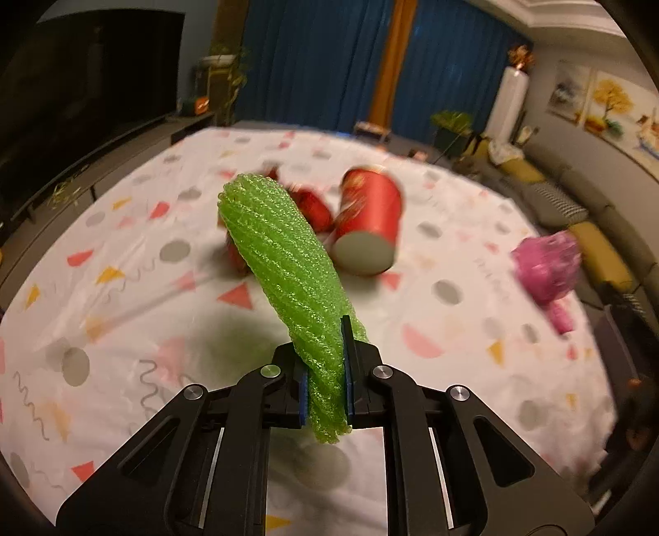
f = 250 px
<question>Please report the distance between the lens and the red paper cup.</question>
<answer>18.4 cm</answer>
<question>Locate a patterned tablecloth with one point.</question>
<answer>(x=124, y=322)</answer>
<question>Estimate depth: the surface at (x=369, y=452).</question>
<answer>11.1 cm</answer>
